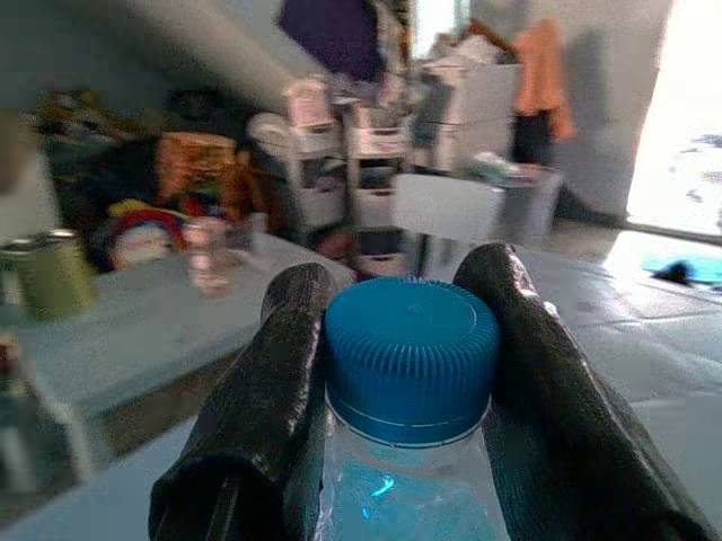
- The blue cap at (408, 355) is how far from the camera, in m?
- 0.067 m
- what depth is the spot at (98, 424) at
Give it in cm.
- 81.9 cm
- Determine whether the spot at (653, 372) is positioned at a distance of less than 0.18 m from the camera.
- no
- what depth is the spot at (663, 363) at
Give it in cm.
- 41.6 cm
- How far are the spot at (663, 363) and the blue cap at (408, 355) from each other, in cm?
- 44.9 cm
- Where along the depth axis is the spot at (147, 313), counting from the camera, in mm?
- 1009 mm
